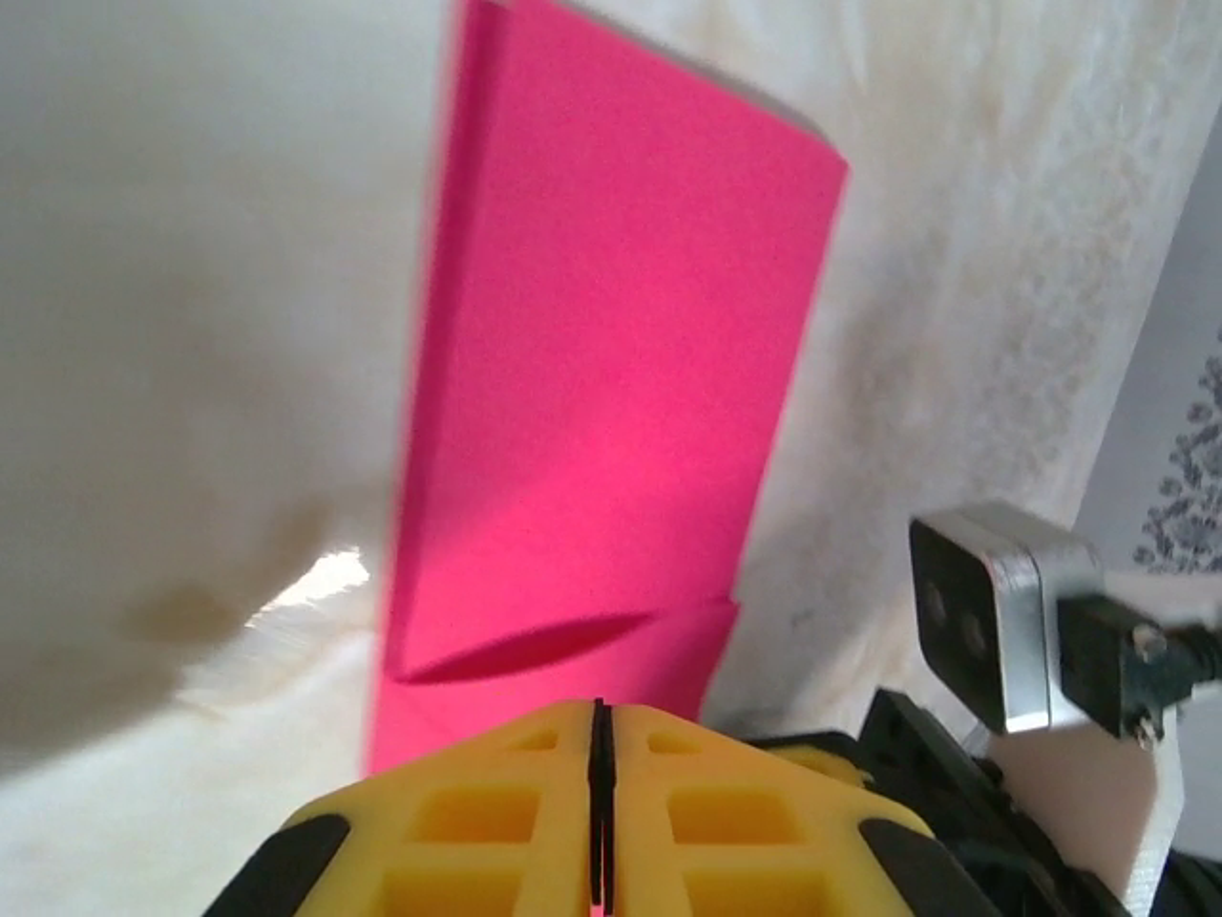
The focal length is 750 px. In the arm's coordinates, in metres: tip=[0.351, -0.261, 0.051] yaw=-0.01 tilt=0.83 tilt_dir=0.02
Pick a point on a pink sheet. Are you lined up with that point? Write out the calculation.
Pink sheet: at (634, 218)
Spot straight below the gripper: (433, 622)
Gap right in the image ≈ 0.042 m
Gap up in the image ≈ 0.055 m
Image right, in the arm's axes = (cos(yaw), sin(yaw)) = (cos(-0.01), sin(-0.01)) = (1.000, -0.010)
Image up, in the arm's axes = (-sin(yaw), cos(yaw)) = (0.010, 1.000)
Move = gap right · image right + gap up · image up = 0.042 · (1.000, -0.010) + 0.055 · (0.010, 1.000) = (0.043, 0.055) m
Target = tip + move = (0.351, -0.261) + (0.043, 0.055) = (0.394, -0.206) m
Distance to move = √(0.043² + 0.055²) = 0.070 m
Lined up (within 0.02 m)? 0.070 ≥ 0.02, so no
